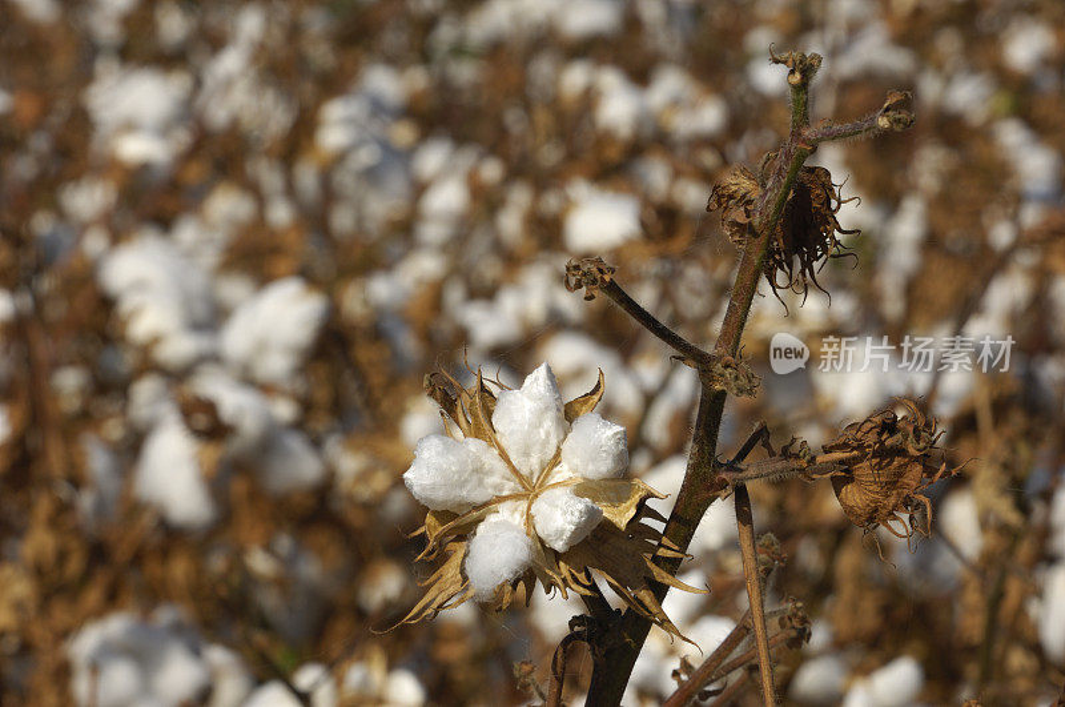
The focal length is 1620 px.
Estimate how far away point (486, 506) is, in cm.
52.6
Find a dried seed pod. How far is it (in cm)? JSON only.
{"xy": [794, 225], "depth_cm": 52.1}
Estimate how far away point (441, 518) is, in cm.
52.9
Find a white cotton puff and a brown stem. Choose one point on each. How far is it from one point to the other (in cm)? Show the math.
White cotton puff: pixel (457, 473), depth ≈ 51.6 cm
Brown stem: pixel (652, 322), depth ≈ 49.2 cm
Gap across the image ≈ 7.7 cm
Depth gap = 51.6 - 49.2 = 2.4 cm
Distance = √(gap across the image² + depth gap²) = √(7.7² + 2.4²) = 8.1 cm
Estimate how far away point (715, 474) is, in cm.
51.6
